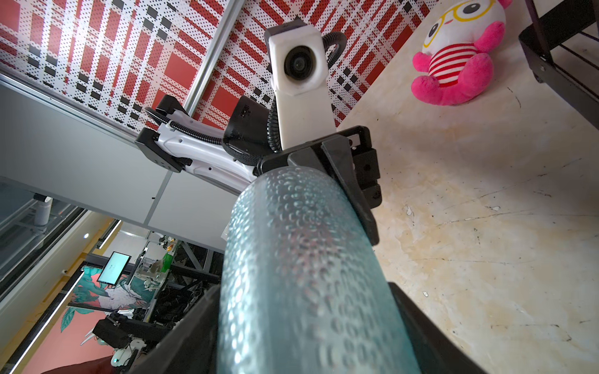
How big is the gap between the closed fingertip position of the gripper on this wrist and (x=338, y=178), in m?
0.066

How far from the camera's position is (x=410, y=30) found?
0.654 m

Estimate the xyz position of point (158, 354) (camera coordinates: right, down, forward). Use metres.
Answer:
(-0.046, 0.051, 0.068)

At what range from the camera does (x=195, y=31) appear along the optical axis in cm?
57.9

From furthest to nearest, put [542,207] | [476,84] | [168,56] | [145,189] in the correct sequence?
[145,189]
[168,56]
[476,84]
[542,207]

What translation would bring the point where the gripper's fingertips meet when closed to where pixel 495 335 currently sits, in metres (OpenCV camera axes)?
(0.212, 0.105, 0.135)

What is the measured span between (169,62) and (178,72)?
3.0 centimetres

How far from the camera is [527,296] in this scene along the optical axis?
22.3 cm

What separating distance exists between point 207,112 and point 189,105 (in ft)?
0.180

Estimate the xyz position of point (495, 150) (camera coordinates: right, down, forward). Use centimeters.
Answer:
(28.2, -4.5, 30.4)

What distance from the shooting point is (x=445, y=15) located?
383 mm

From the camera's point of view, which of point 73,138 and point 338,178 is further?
point 73,138

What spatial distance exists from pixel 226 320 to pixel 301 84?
0.137 meters

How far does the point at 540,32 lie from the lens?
22.5 centimetres

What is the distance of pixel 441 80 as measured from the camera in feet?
1.183

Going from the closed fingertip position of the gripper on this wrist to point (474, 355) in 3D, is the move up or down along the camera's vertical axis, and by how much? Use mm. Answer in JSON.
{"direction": "down", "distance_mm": 130}

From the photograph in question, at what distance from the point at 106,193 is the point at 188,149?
0.766 meters

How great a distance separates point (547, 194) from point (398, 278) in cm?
20.8

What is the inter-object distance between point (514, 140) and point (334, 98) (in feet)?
1.730

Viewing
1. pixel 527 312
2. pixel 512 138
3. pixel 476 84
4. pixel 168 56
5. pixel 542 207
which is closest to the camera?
pixel 527 312

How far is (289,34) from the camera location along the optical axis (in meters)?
0.131

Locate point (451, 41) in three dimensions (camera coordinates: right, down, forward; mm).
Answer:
(262, -232, 365)

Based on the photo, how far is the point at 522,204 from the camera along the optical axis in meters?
0.257

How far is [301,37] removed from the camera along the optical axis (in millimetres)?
133

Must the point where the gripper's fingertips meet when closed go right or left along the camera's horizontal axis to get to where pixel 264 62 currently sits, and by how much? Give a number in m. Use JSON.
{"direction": "left", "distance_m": 0.115}

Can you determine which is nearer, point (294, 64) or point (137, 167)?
point (294, 64)
